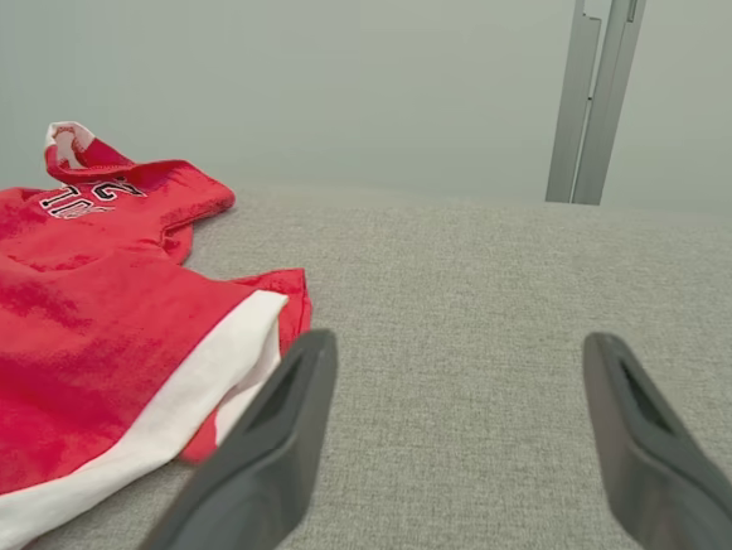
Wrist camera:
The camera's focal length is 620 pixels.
How far do you reckon the surface at (52, 543) is from the surface at (376, 387)? Tell me briefly.
roughly 0.133 m
Find the distance between the surface at (534, 66) and the camera. Answer in a sentence.
It's about 0.720 m away.
the depth at the surface at (212, 363)? Tell me briefly.
0.250 m.
Depth order question: does the surface at (376, 387) come after the surface at (120, 109) going away from the camera? Reply YES or NO.
NO.
What's the camera's distance to the surface at (205, 236)? Answer in a sentence.
I'd estimate 0.416 m.
Give an estimate of the distance between the surface at (474, 90) and the surface at (534, 66). Tell me briefly.
Somewhere around 0.076 m.
Checking: how far is the surface at (474, 90) from my camera right now? Tell me briefly.
About 0.745 m from the camera.
